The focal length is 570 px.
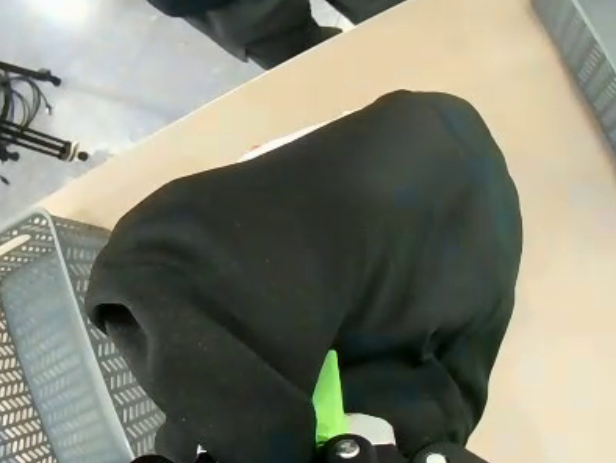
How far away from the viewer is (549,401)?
20.87 inches

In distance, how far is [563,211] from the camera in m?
0.536

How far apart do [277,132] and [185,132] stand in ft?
0.369

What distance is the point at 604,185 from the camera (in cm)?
52.7

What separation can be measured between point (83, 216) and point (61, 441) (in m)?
0.298

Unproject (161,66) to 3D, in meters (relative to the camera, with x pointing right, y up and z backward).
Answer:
(-0.447, 0.504, -1.643)

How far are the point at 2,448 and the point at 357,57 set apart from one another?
620 millimetres

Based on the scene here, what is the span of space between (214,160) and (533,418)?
445 mm

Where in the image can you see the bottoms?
[325, 279]

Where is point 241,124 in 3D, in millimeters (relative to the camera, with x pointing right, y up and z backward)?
(-74, 120, -622)

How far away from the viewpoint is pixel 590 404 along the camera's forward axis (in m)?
0.520

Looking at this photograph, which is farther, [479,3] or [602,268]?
[479,3]

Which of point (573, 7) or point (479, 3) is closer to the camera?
point (573, 7)

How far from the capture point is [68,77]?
173.2cm

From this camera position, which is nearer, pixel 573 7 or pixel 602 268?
pixel 573 7

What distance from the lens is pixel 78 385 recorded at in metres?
0.654

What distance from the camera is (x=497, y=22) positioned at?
559mm

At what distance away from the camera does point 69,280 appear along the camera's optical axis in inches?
20.60
